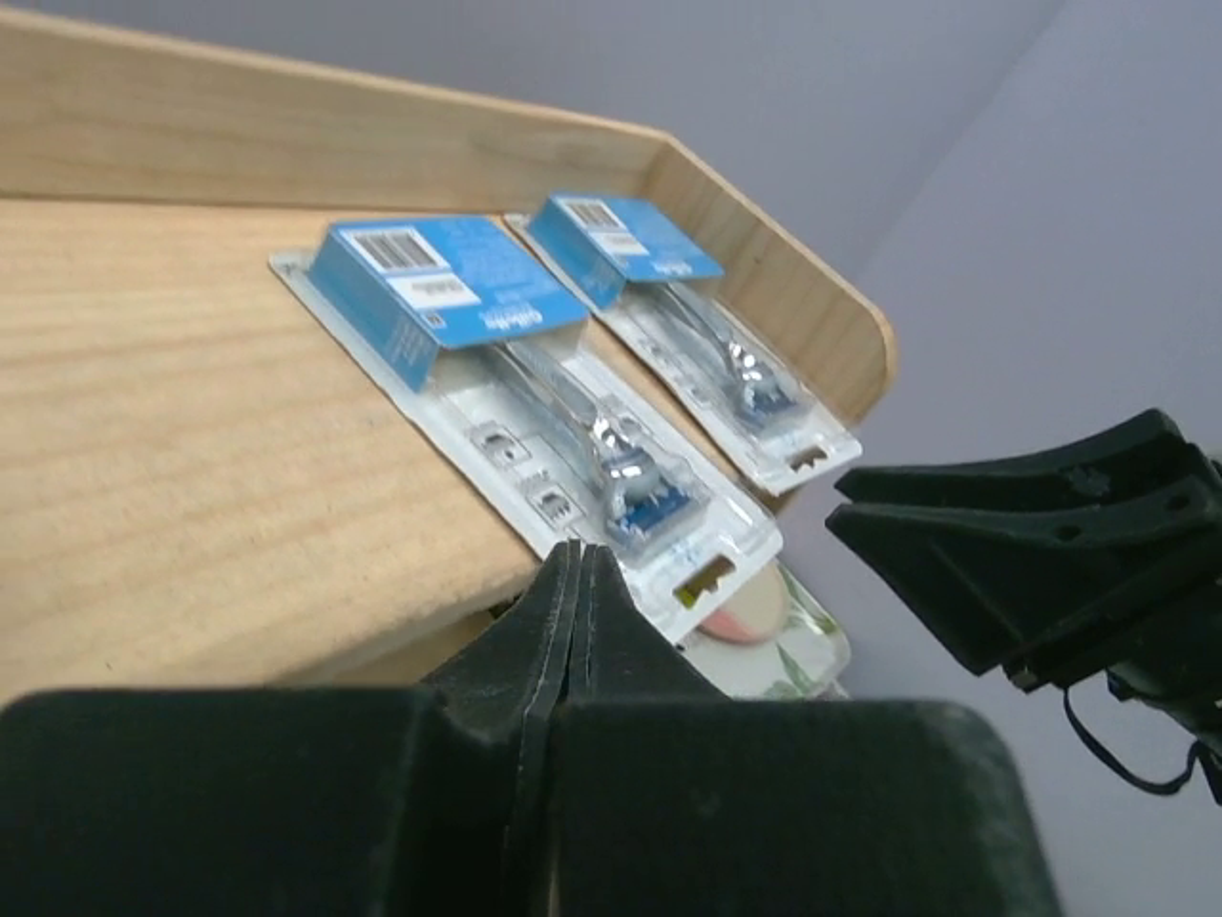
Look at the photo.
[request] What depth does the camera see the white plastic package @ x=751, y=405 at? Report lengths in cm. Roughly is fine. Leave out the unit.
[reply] 34
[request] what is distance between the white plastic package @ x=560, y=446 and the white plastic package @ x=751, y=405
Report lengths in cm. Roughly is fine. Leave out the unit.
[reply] 11
